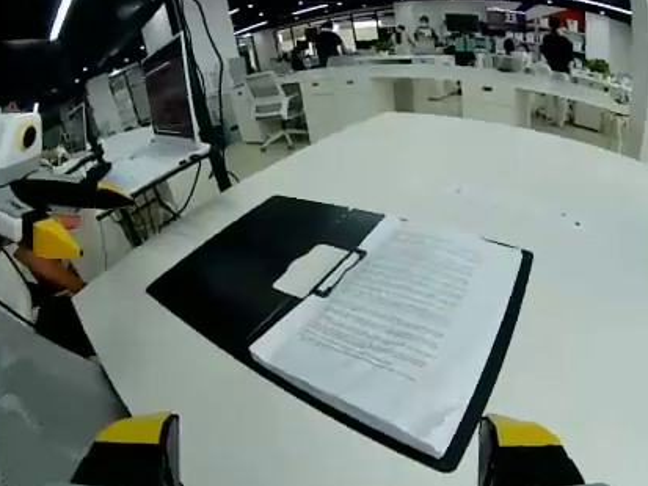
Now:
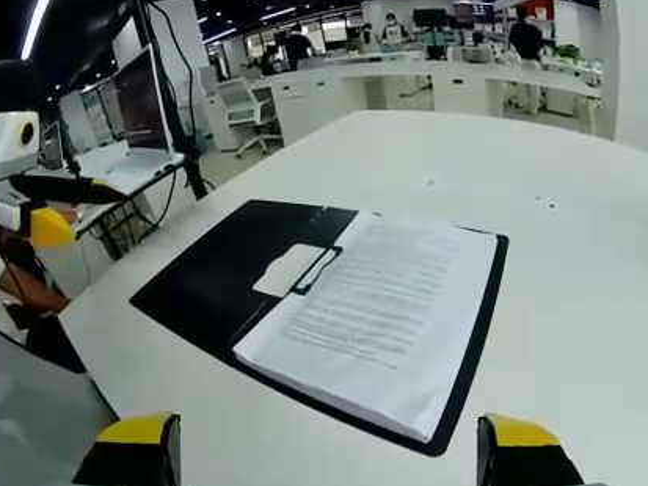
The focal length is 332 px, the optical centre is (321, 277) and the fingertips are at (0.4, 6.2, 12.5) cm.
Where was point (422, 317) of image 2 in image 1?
[443, 329]
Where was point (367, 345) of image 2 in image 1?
[386, 354]
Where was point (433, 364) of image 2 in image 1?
[451, 379]
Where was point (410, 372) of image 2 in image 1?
[427, 385]
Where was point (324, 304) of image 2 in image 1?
[344, 309]
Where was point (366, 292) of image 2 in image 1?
[388, 299]
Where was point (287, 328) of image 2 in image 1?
[306, 330]
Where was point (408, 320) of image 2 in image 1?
[428, 331]
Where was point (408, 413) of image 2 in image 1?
[423, 427]
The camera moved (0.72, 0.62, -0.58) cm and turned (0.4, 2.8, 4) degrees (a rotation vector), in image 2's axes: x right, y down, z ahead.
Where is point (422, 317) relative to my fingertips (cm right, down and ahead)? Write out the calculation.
Match in image 1: (443, 329)
Lens distortion: small
Without the rotation = (443, 329) rotated by (-0.4, -2.8, -4) degrees = (428, 323)
Parallax in x = 428 - 422 = 6 px, too small to triangulate
Depth ≈ 32.3 cm
Right of the camera ≈ 10.2 cm
Down from the camera ≈ 4.0 cm
From the fingertips = (right, down, depth) - fingertips = (10.2, 4.0, 32.3) - (0.4, 6.2, 12.5) = (9.8, -2.2, 19.8) cm
Would closing now pinch that exact spot? no
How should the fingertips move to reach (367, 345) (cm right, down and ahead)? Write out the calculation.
Match in image 1: (386, 354)
Lens distortion: small
Without the rotation = (386, 354) rotated by (-0.4, -2.8, -4) degrees = (375, 352)
Parallax in x = 375 - 367 = 8 px, too small to triangulate
Depth ≈ 30.9 cm
Right of the camera ≈ 4.4 cm
Down from the camera ≈ 6.5 cm
From the fingertips = (right, down, depth) - fingertips = (4.4, 6.5, 30.9) - (0.4, 6.2, 12.5) = (4.0, 0.3, 18.4) cm
Would closing now pinch that exact spot? no
